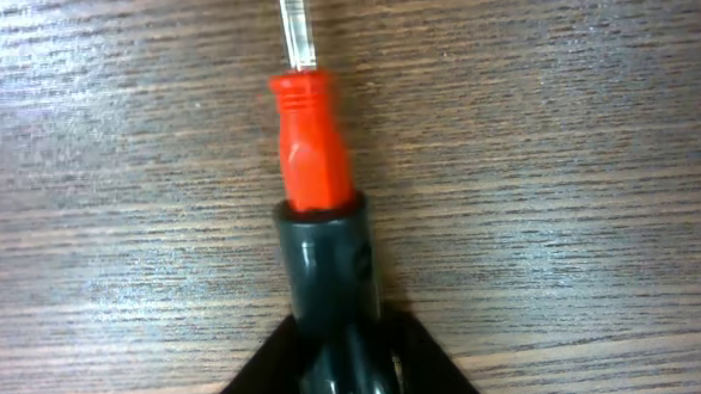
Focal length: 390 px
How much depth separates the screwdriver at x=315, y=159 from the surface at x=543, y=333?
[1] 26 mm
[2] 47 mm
1

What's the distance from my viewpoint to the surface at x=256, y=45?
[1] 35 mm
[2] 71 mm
2

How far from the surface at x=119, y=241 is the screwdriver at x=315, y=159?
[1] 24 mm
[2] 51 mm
2

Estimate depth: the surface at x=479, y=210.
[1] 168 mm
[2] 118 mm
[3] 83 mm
3

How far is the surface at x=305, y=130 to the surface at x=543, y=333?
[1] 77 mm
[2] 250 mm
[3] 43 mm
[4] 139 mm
1

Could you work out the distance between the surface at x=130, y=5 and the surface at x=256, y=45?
23 mm

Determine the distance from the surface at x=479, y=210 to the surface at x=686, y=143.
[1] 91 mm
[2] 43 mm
2

